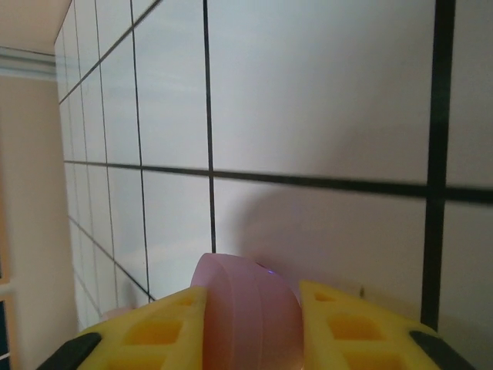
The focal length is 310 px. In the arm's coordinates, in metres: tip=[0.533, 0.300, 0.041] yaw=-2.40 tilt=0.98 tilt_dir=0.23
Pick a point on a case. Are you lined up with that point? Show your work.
Case: pixel (245, 297)
Spot straight below the gripper: (253, 300)
Gap right in the image: about 0.005 m (as if seen from straight overhead; perspective puts the point's pixel left of the landing spot)
Gap up in the image: about 0.004 m
Image right, in the arm's axes = (cos(yaw), sin(yaw)) = (cos(-2.40), sin(-2.40)) = (-0.737, -0.675)
Image up, in the arm's axes = (-sin(yaw), cos(yaw)) = (0.675, -0.737)
Move = gap right * image right + gap up * image up = 0.005 * (-0.737, -0.675) + 0.004 * (0.675, -0.737) = (-0.001, -0.006) m
Goal = tip + move = (0.533, 0.300) + (-0.001, -0.006) = (0.532, 0.294) m
Distance to move = sqrt((-0.001)^2 + (-0.006)^2) = 0.006 m
Lined up (within 0.02 m)? 0.006 < 0.02, so yes
